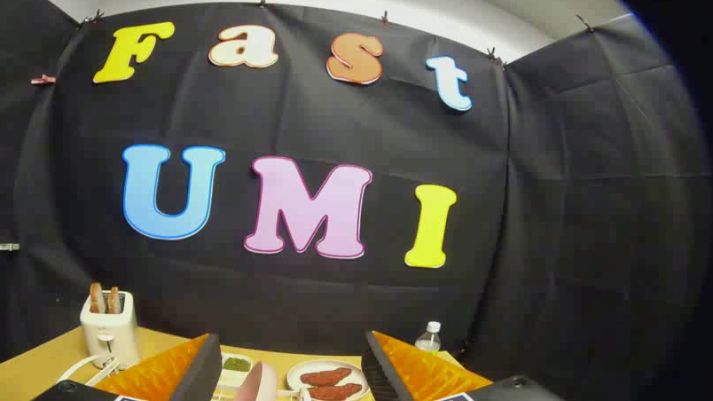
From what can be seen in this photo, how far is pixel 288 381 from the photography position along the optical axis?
51.8 centimetres

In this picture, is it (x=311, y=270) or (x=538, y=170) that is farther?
(x=538, y=170)

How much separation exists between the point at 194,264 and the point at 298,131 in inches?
21.71

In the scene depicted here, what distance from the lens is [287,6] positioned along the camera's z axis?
85.9 cm

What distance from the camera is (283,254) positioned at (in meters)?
0.804

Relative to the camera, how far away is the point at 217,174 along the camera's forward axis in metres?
0.765

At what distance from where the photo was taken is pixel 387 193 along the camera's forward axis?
911mm

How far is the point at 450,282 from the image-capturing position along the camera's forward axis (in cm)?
97.1

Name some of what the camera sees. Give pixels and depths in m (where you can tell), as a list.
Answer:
- clear bottle [427, 338]
- white toaster [109, 328]: 0.370 m

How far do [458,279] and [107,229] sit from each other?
3.955 ft

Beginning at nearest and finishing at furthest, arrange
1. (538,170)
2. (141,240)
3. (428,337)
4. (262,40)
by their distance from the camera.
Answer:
(428,337) → (141,240) → (262,40) → (538,170)

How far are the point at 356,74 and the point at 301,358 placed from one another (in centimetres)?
103.5

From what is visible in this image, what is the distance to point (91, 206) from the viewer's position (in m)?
0.626

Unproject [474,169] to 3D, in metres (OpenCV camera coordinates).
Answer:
(0.448, -0.134, 1.022)

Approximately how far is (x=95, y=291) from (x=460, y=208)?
1125mm

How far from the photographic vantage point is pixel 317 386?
0.534m

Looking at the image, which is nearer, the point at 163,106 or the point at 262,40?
the point at 163,106

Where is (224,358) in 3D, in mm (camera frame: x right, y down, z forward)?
(-319, 470, 585)
